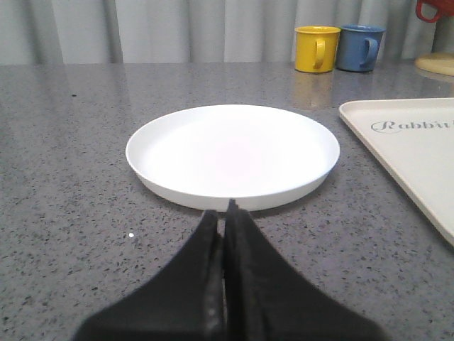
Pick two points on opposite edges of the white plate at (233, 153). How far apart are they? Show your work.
Real span ≈ 16.6 cm
Opposite edges: (127, 160), (339, 155)
Span in pixels = √((339 − 127)² + (160 − 155)²) = 212 px
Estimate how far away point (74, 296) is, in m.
0.181
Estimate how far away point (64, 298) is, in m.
0.180
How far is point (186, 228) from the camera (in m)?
0.229
